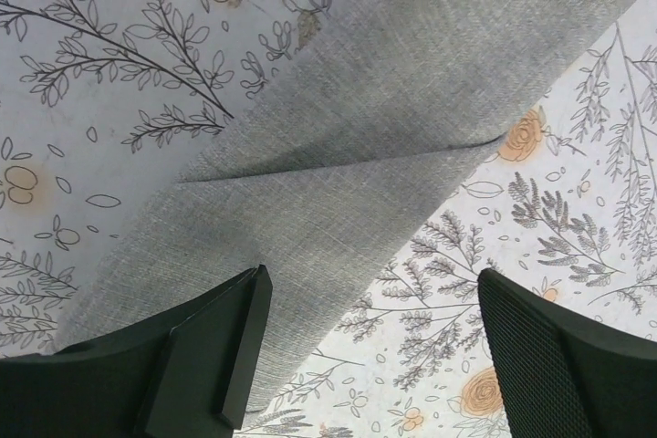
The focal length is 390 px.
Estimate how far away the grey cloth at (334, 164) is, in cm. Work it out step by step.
Actual size ≈ 8.0 cm
Edges: (260, 97), (411, 234)
Apparent size = √((411 − 260)² + (234 − 97)²) = 204 px
Distance = focal length × actual size / apparent size = 390 × 8.0 / 204 = 15.3 cm
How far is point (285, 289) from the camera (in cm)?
16.5
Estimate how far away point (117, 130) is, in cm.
13.7
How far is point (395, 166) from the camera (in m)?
0.160
